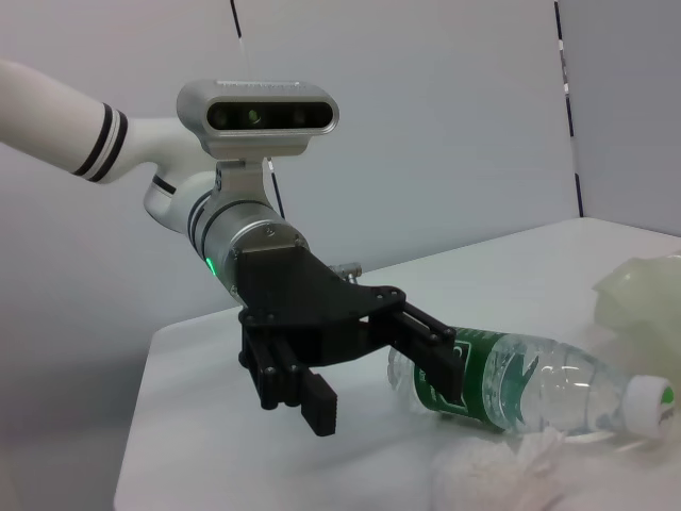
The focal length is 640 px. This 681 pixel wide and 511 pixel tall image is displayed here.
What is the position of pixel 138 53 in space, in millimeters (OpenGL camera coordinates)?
(-254, 247, -790)

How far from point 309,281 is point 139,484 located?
22.1cm

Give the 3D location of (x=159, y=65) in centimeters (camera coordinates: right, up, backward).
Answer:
(-23.1, 23.5, -79.7)

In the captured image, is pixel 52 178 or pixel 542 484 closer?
pixel 542 484

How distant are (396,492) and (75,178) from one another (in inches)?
23.59

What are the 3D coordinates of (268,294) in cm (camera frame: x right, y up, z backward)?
(-4.0, -1.9, -32.6)

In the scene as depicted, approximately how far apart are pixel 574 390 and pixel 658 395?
1.74 inches

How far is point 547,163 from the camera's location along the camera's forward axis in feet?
2.927

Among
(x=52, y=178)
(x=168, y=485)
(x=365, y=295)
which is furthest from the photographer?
(x=52, y=178)

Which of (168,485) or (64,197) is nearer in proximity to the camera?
(168,485)

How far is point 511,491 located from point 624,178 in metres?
0.578

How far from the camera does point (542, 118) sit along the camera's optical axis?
34.49 inches

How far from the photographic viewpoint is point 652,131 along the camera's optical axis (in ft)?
2.392

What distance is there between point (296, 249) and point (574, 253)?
49.2 centimetres

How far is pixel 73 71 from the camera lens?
78.3 cm

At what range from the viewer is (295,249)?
36.7cm

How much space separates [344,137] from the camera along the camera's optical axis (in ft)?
2.788

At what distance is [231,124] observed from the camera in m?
0.332

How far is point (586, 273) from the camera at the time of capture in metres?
0.686

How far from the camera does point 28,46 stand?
2.524 ft

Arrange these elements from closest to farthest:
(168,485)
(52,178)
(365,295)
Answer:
(365,295) < (168,485) < (52,178)

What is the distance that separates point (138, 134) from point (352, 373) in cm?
26.2

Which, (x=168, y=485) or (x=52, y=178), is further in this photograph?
(x=52, y=178)
